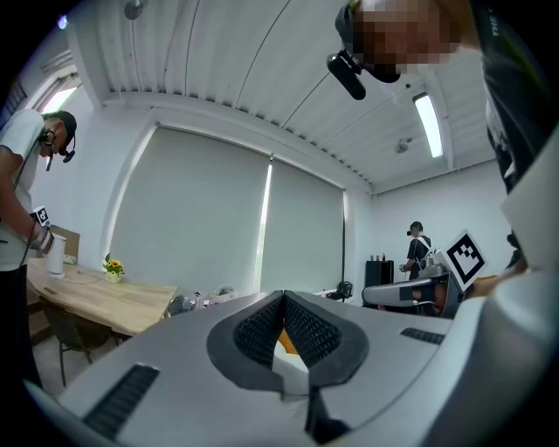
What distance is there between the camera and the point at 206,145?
4.773ft

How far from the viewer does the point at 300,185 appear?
2.064m

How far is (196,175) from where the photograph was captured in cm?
137.1

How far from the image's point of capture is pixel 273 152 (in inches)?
71.76

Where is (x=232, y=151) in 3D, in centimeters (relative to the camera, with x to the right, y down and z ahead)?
(-66.9, -103.2, 162.7)

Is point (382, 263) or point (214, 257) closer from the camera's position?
point (214, 257)

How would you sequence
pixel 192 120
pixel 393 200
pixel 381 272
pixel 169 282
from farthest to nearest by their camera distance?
1. pixel 393 200
2. pixel 381 272
3. pixel 192 120
4. pixel 169 282

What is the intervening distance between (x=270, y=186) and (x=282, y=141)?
2.308 feet

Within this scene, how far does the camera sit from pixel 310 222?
6.763 ft

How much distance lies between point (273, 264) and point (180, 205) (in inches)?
52.12

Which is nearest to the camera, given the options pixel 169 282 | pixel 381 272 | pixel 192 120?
pixel 169 282

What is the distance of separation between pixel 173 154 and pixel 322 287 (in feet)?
9.426

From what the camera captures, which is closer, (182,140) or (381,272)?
(182,140)

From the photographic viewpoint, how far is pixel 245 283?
1.503 m

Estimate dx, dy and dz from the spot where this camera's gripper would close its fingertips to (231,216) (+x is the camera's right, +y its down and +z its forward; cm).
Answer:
(-61.0, -15.9, 141.6)

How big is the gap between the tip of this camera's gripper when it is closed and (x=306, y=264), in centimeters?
191.1

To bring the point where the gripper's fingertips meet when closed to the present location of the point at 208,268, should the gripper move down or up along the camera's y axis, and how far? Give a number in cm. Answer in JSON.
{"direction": "down", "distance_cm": 42.4}

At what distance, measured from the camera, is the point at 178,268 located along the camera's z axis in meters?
1.163

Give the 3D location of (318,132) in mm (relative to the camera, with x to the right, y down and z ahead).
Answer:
(556, -1398, 1689)

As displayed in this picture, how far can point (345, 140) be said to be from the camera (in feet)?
5.675

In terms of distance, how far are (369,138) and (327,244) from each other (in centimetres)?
184.2

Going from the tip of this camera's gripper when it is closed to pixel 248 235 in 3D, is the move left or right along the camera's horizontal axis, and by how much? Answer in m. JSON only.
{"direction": "left", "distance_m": 0.411}

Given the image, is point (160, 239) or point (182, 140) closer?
point (160, 239)

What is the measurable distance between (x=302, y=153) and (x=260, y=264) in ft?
5.837

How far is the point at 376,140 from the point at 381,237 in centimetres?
208.4

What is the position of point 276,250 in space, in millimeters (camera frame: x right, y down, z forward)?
(-61, 321, 1705)

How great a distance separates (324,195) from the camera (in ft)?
7.613
